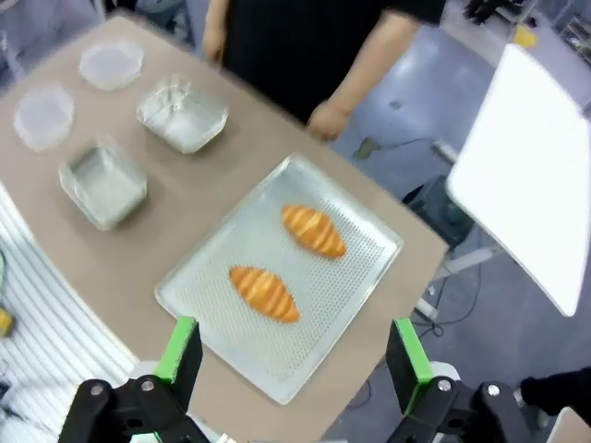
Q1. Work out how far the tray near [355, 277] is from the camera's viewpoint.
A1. approximately 64.7 centimetres

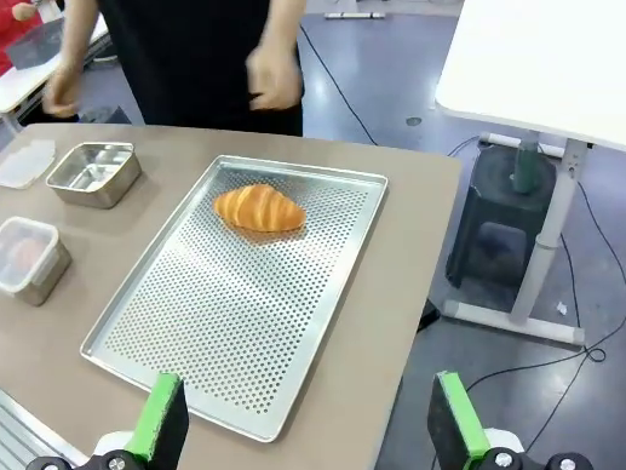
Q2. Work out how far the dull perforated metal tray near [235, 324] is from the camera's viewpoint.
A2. approximately 52.7 centimetres

